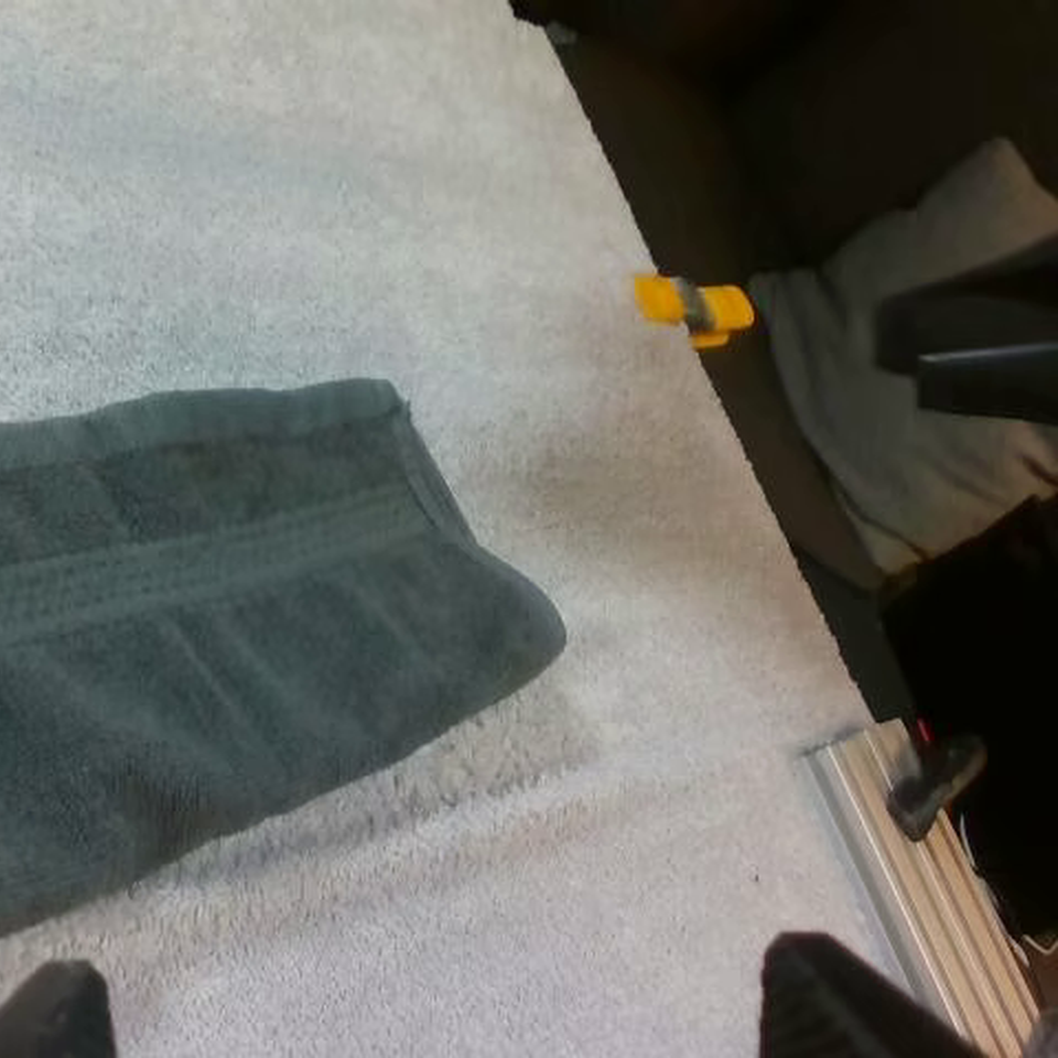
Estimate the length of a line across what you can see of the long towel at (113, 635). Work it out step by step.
Actual span ≈ 14.4 cm
Edges: (48, 421), (180, 853)
Span in the image = √((180 - 48)² + (853 - 421)²) = 452 px
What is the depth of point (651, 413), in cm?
65.3
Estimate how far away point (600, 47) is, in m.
1.169
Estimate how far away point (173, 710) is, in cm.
38.5
